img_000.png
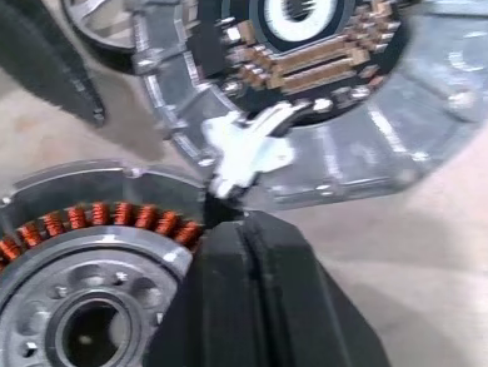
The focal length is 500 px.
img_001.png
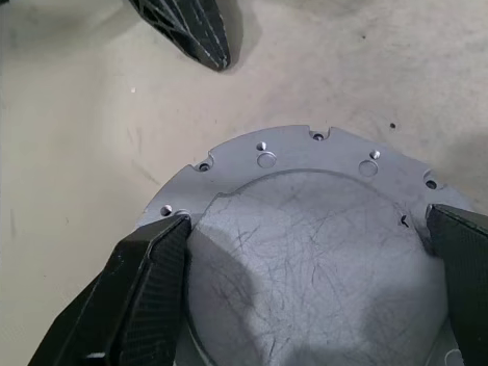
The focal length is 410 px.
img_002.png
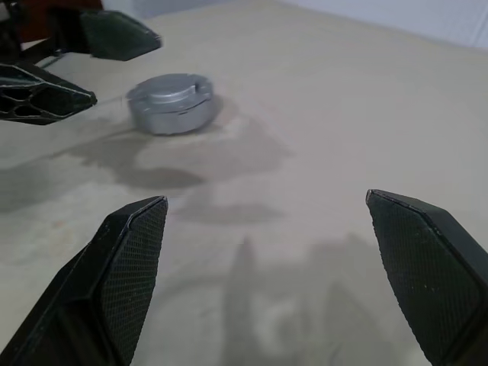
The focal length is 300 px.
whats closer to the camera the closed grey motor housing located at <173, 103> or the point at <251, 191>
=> the point at <251, 191>
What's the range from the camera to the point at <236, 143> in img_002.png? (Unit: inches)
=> 11.5 inches
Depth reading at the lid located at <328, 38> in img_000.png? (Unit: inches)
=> 4.6 inches
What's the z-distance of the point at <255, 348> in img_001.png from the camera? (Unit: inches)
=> 3.4 inches
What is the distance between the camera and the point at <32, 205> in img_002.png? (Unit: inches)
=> 9.5 inches
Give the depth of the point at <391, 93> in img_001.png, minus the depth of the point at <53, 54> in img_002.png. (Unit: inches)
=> -1.9 inches
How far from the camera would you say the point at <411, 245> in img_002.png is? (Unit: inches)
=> 3.1 inches
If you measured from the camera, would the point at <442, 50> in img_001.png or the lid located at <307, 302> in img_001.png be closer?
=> the lid located at <307, 302> in img_001.png
